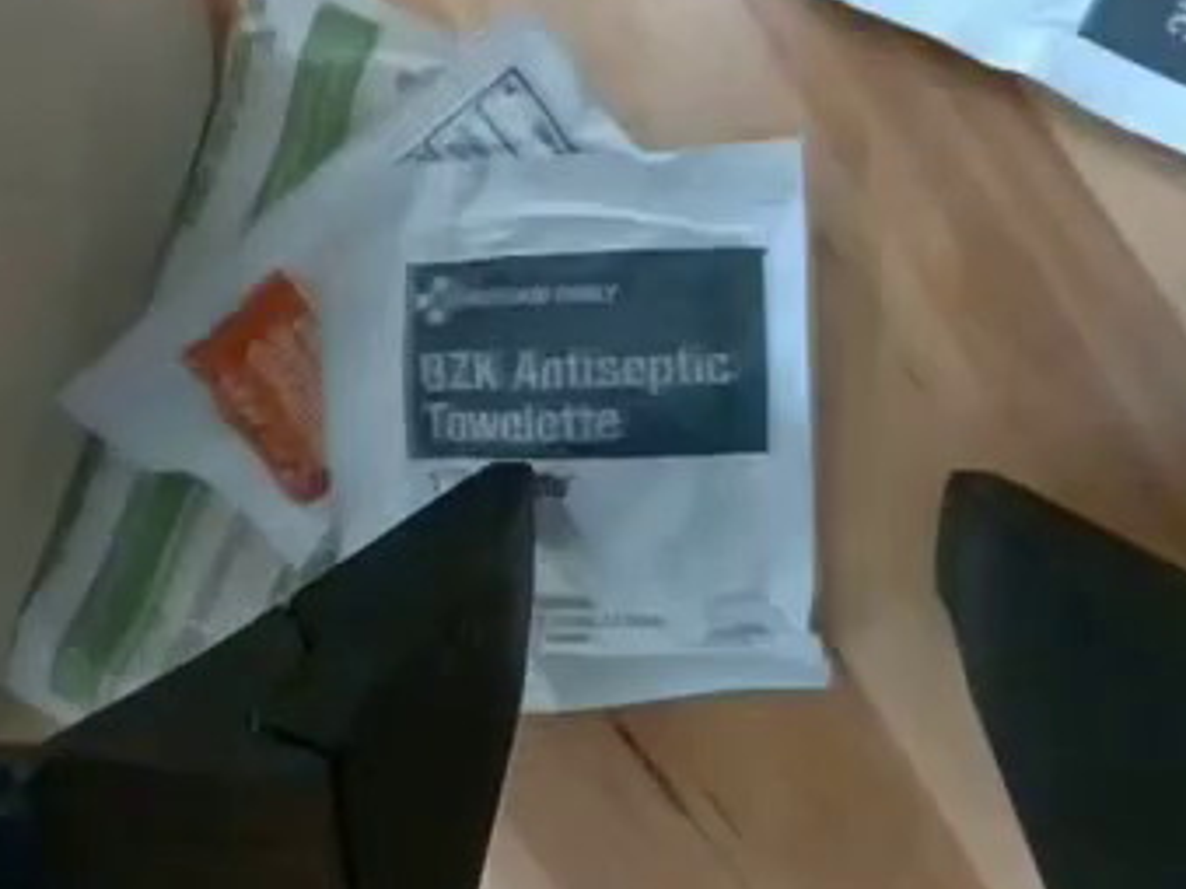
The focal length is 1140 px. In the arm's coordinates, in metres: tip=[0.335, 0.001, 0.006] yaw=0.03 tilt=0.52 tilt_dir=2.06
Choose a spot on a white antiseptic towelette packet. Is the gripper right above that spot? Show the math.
White antiseptic towelette packet: at (582, 411)
Where the gripper would land: (771, 539)
Offset right in the image ≈ -0.019 m
Offset up in the image ≈ 0.013 m
Image right, in the arm's axes = (cos(yaw), sin(yaw)) = (cos(0.03), sin(0.03)) = (1.000, 0.030)
Image up, in the arm's axes = (-sin(yaw), cos(yaw)) = (-0.030, 1.000)
Move = offset right · image right + offset up · image up = -0.019 · (1.000, 0.030) + 0.013 · (-0.030, 1.000) = (-0.019, 0.012) m
Target = tip + move = (0.335, 0.001) + (-0.019, 0.012) = (0.316, 0.013) m
Distance to move = √((-0.019)² + 0.012²) = 0.022 m
Lined up (within 0.02 m)? 0.022 ≥ 0.02, so no
